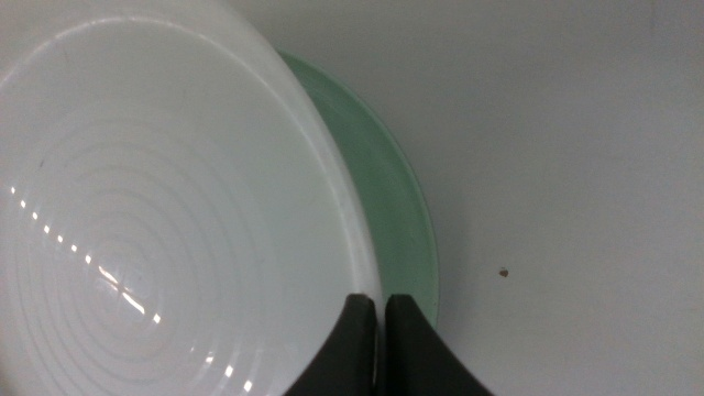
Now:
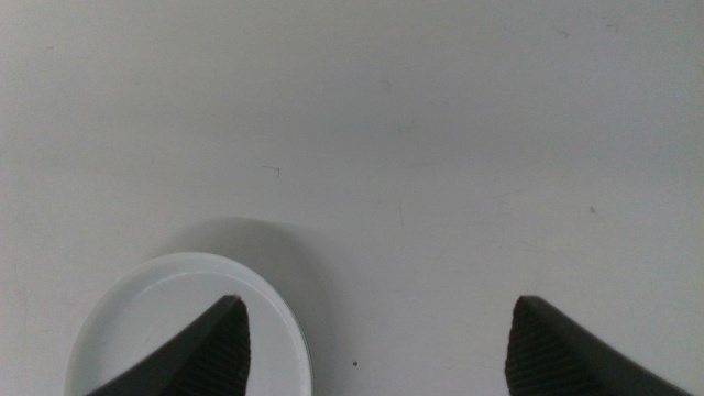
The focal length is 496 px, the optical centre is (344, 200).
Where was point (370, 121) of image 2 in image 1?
out of view
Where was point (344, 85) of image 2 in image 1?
out of view
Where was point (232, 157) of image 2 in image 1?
out of view
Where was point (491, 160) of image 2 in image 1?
out of view
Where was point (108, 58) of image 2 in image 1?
out of view
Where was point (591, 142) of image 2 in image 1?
out of view
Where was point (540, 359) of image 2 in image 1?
on the gripper
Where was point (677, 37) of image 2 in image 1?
out of view
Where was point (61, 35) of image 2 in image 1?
out of view
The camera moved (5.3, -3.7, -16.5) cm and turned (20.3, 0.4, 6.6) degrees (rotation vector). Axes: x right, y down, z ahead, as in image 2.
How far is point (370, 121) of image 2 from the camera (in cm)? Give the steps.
Match in image 1: out of view, so can't triangulate
Depth ≈ 37.5 cm
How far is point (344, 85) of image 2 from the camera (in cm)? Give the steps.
Match in image 1: out of view, so can't triangulate
Depth ≈ 38.8 cm
